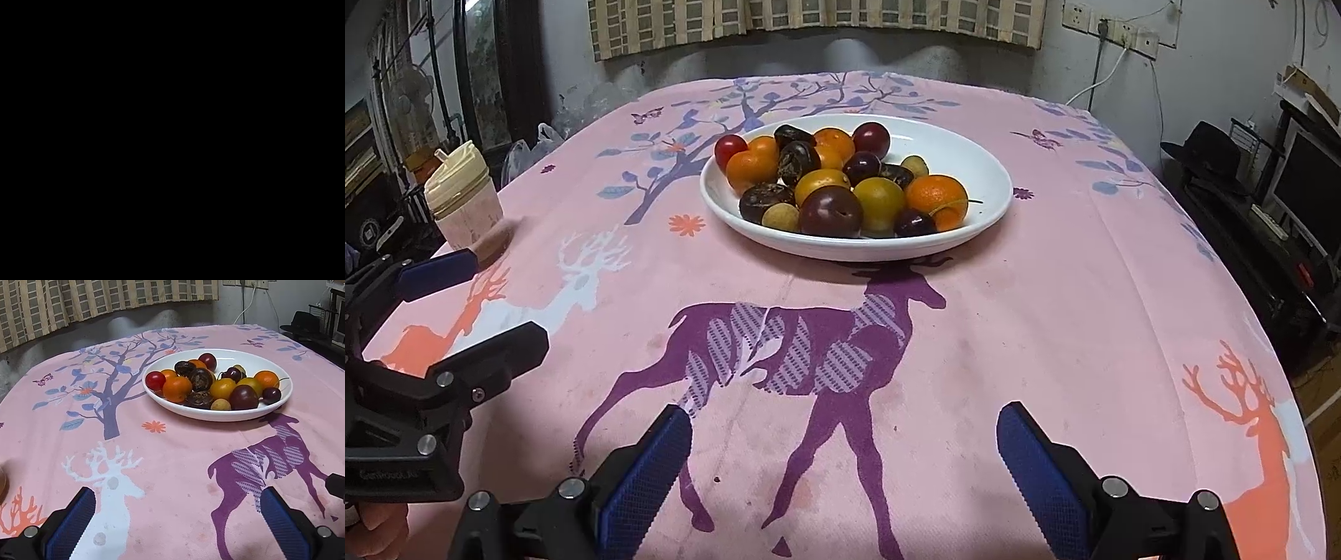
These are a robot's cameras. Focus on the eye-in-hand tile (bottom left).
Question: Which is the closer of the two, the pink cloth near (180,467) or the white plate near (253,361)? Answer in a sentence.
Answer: Between the pink cloth near (180,467) and the white plate near (253,361), the one more in the foreground is the pink cloth.

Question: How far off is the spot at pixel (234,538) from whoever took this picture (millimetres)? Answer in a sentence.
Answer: Along the camera's viewing axis, the spot at pixel (234,538) is 150 millimetres out.

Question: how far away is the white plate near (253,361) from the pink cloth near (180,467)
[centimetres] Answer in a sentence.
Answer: The distance separating the pink cloth near (180,467) and the white plate near (253,361) is roughly 29.6 centimetres.

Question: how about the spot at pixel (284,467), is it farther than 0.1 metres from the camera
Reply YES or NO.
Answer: YES.

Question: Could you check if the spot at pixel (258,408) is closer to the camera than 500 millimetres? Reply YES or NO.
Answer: YES.

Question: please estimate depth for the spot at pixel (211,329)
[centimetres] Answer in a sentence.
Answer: The z-distance from the camera to the spot at pixel (211,329) is 67.2 centimetres.

